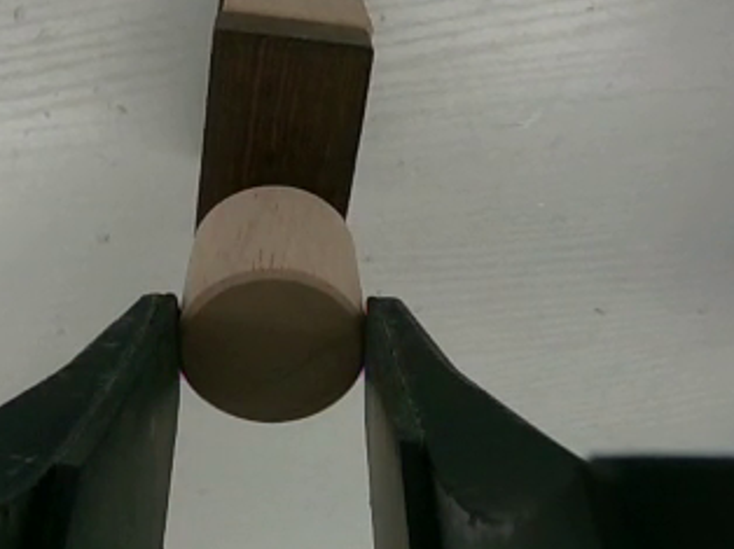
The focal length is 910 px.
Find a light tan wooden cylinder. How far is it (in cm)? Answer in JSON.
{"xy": [269, 321], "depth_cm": 13.7}
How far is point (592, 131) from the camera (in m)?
0.260
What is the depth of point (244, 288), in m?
0.135
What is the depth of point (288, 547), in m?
0.323
